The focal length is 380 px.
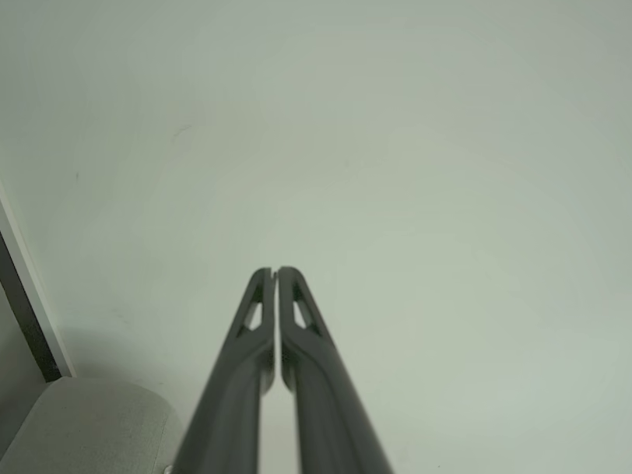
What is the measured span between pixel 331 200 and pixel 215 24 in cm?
29.8

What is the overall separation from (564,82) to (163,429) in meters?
0.806

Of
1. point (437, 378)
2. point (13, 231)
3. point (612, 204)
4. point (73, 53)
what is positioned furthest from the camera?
point (437, 378)

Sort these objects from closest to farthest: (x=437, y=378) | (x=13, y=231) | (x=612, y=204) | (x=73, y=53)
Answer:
(x=73, y=53), (x=13, y=231), (x=612, y=204), (x=437, y=378)

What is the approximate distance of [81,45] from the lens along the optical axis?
0.465 m

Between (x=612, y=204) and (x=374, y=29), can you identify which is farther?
(x=612, y=204)

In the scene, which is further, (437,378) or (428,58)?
(437,378)

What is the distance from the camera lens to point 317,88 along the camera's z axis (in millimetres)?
532

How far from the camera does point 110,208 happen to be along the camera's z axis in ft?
1.910

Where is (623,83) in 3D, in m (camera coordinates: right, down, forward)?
(0.420, -0.211, 0.566)

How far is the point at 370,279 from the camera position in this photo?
703 millimetres

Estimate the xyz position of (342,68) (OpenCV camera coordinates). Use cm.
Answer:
(3.3, -22.5, 52.3)

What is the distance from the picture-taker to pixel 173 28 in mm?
472

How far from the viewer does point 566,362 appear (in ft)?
2.766

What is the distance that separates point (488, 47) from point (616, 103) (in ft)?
0.690

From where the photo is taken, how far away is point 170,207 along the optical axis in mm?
594

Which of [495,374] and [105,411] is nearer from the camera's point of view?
[105,411]

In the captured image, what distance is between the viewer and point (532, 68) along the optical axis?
21.57 inches

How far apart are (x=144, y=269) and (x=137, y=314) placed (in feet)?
0.364

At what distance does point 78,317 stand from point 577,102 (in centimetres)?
90.8

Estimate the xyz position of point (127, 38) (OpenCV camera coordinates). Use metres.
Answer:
(-0.245, -0.260, 0.469)

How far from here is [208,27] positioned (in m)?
0.477

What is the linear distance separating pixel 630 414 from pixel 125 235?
118.7cm
